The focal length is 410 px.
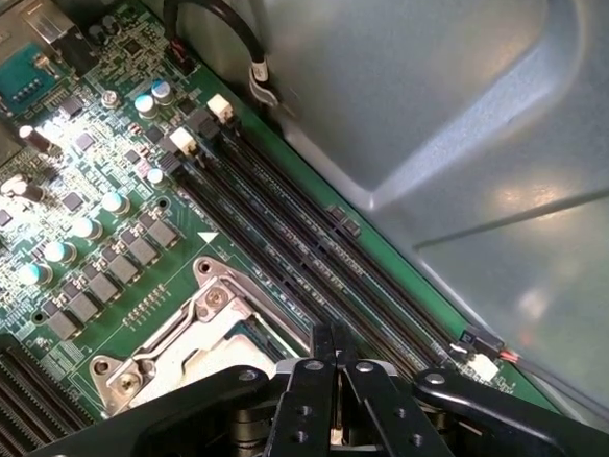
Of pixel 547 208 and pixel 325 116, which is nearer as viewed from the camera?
pixel 547 208

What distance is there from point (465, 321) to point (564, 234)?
9.4 cm

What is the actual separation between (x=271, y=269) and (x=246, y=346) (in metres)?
0.03

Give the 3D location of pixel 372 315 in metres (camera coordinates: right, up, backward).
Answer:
(0.029, -0.036, -0.172)

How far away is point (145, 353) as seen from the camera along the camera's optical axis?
0.523ft

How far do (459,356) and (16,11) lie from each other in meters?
0.22

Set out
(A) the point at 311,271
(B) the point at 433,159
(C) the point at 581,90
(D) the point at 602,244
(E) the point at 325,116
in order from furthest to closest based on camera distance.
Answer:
(A) the point at 311,271 → (E) the point at 325,116 → (B) the point at 433,159 → (D) the point at 602,244 → (C) the point at 581,90

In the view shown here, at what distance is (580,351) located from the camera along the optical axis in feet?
0.42

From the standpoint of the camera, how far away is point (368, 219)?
0.588ft

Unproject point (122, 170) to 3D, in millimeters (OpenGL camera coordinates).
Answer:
(-78, 25, -173)

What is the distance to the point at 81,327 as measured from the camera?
0.521 feet

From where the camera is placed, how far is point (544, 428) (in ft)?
0.28

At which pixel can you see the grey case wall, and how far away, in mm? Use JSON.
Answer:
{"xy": [433, 101], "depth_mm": 99}

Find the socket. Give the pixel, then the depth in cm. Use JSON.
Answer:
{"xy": [198, 336], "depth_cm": 15.9}

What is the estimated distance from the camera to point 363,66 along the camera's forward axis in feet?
0.36

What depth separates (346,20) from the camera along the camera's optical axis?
10.0cm

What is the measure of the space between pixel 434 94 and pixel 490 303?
0.09 meters

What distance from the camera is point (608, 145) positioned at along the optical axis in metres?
0.07

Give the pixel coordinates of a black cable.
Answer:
(234, 19)

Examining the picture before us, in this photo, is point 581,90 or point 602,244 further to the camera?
point 602,244
